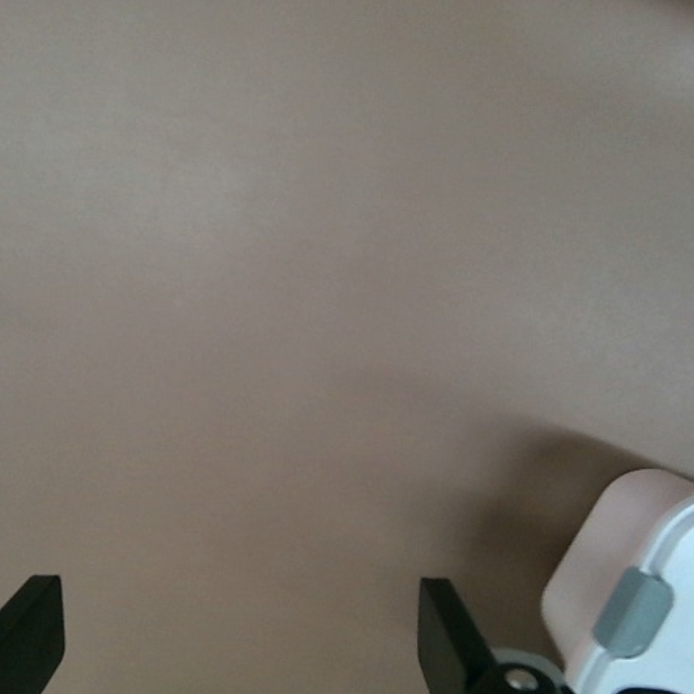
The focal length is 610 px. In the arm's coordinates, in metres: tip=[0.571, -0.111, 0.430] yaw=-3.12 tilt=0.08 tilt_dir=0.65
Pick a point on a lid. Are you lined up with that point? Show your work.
Lid: pixel (685, 626)
Spot straight below the gripper: (296, 387)
Error right in the picture ~ 0.294 m
Error up in the picture ~ -0.161 m
Picture right, in the arm's axes = (cos(yaw), sin(yaw)) = (cos(-3.12), sin(-3.12)) = (-1.000, -0.022)
Picture up, in the arm's axes = (-sin(yaw), cos(yaw)) = (0.022, -1.000)
Move = error right * picture right + error up * picture up = 0.294 * (-1.000, -0.022) + (-0.161) * (0.022, -1.000) = (-0.298, 0.155) m
New position = tip + move = (0.571, -0.111) + (-0.298, 0.155) = (0.273, 0.044) m
Length of the move = sqrt((-0.298)**2 + 0.155**2) = 0.336 m
Lined up (within 0.02 m)? 0.336 >= 0.02, so no
